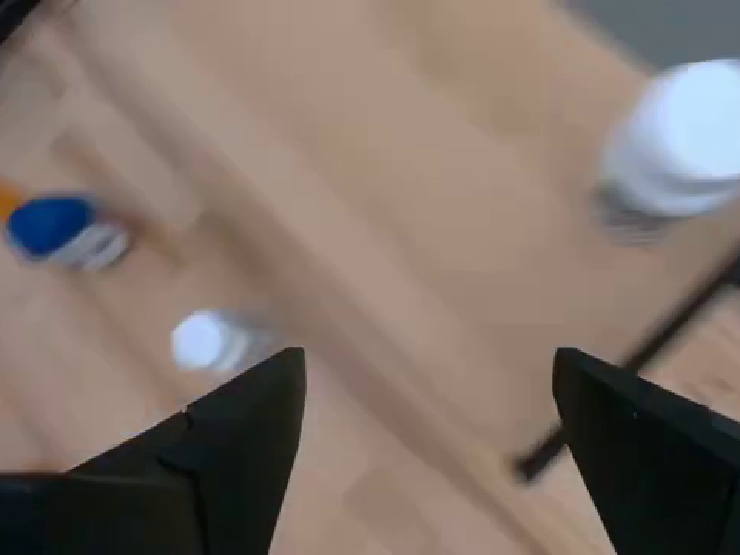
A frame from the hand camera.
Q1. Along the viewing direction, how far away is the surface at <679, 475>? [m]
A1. about 0.066 m

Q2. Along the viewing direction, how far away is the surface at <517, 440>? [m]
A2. about 0.252 m

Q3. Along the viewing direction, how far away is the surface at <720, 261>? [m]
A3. about 0.242 m

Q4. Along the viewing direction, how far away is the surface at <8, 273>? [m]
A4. about 0.503 m

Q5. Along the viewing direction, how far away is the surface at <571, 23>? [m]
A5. about 0.271 m

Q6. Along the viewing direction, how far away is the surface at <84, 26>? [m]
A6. about 0.521 m

